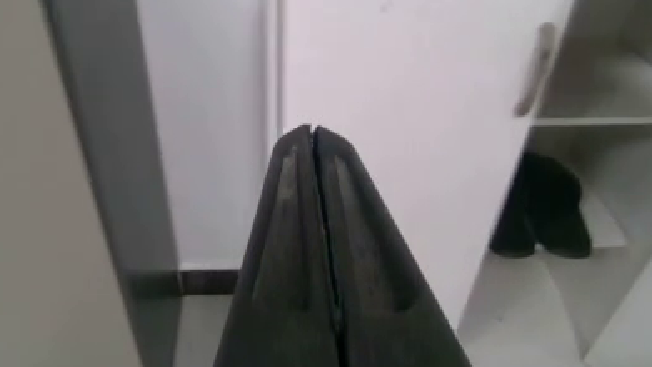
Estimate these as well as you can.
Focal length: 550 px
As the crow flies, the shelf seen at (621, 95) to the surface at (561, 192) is 0.179 m.
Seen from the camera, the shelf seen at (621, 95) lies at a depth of 0.654 m.
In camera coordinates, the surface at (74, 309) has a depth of 0.645 m.
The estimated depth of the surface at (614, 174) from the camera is 0.788 m.
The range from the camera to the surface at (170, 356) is 0.921 m.
